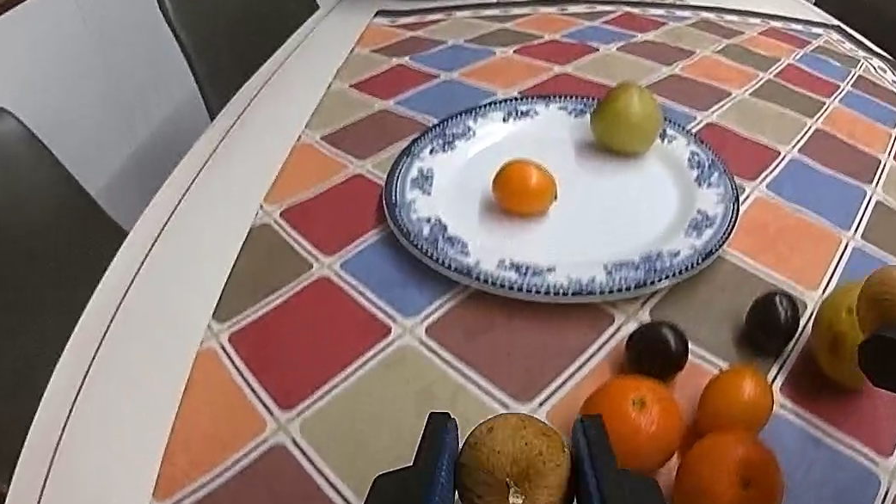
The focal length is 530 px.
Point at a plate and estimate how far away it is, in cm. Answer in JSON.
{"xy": [628, 225], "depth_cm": 29.6}
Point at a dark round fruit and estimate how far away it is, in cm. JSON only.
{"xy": [656, 349], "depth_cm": 21.5}
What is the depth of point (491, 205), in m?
0.313
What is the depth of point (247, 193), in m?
0.347
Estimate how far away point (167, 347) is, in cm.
24.7
